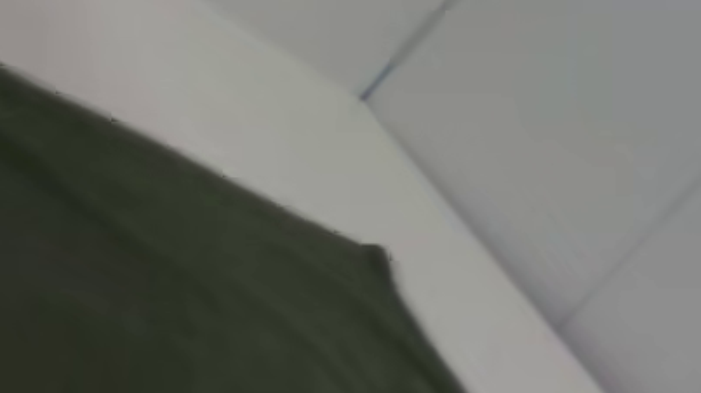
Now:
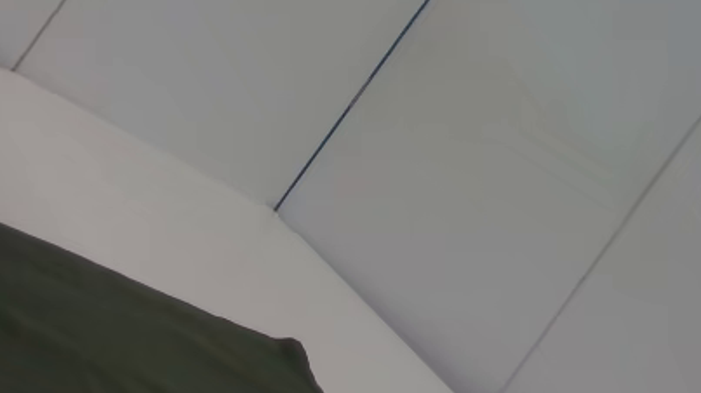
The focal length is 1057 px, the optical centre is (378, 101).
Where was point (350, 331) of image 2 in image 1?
[434, 234]
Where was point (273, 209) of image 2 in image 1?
[362, 98]
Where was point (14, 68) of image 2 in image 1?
out of view
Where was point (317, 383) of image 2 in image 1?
[402, 294]
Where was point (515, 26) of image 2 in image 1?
out of view
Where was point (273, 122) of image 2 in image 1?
[370, 11]
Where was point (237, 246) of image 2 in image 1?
[328, 139]
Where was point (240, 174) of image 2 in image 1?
[333, 61]
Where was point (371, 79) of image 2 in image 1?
out of view
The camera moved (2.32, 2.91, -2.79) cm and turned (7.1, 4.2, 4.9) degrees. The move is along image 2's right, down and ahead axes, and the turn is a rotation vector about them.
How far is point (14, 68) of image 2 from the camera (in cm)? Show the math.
Match in image 1: out of view, so can't triangulate
Depth ~ 106.9 cm
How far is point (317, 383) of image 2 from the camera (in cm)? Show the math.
Match in image 1: (402, 294)
Lens distortion: small
Corrected for the turn = (402, 294) rotated by (-7.1, -4.2, -4.9) degrees = (347, 434)
Disparity in y = 434 - 383 = 51 px
Pixels from centre = 434 - 101 = 333 px
Depth = (focal length * move down - pixels from centre * move ahead) / disparity = (1057 * 2.91 - 333 * (-2.79)) / 51 = (3075.87 - (-929.07)) / 51 = 4004.94 / 51 = 78.5 cm
